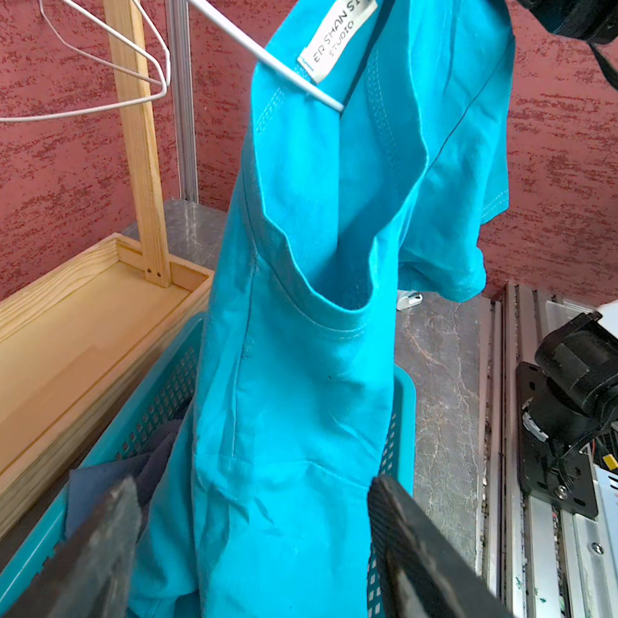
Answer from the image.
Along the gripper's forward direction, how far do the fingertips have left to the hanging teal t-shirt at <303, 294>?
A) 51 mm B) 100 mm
B
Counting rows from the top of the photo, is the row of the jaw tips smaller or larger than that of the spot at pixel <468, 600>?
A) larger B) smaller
B
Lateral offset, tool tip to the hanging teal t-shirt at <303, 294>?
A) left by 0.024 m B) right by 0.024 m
B
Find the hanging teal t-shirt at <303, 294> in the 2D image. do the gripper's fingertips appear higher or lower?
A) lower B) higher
A
